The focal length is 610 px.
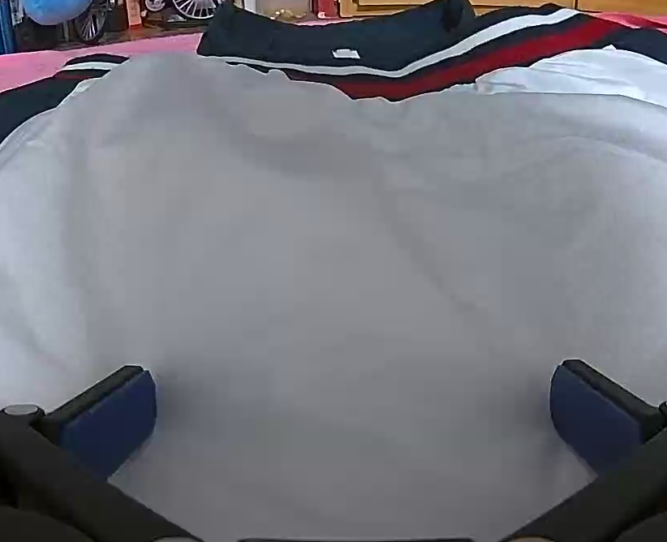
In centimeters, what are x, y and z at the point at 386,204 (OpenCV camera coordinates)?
(1.7, -2.2, 19.5)

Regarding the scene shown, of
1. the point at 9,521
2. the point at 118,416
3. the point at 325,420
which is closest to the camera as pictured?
the point at 9,521

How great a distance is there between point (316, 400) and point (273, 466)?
0.065ft

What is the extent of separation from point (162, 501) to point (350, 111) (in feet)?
0.545

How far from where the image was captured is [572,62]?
0.266 metres

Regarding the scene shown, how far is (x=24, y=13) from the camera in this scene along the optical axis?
1.445 ft

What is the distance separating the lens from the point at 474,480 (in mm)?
127

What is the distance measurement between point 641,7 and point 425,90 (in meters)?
0.452

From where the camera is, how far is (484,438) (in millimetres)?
134

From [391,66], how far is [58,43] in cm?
32.7

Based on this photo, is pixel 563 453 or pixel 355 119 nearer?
pixel 563 453

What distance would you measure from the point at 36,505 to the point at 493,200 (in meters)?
0.166

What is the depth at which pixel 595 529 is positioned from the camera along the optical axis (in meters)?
0.064

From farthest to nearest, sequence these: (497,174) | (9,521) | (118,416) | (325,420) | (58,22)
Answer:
(58,22) > (497,174) > (325,420) > (118,416) > (9,521)

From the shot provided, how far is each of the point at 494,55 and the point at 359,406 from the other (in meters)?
0.208

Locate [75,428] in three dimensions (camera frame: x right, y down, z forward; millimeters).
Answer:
(-46, 29, 100)

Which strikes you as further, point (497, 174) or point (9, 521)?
point (497, 174)

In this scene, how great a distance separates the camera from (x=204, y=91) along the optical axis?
0.232m

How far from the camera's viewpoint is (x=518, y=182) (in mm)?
202

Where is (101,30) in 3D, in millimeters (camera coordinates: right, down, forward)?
(-205, -207, 475)

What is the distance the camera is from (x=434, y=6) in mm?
372

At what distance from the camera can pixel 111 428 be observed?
0.113 m
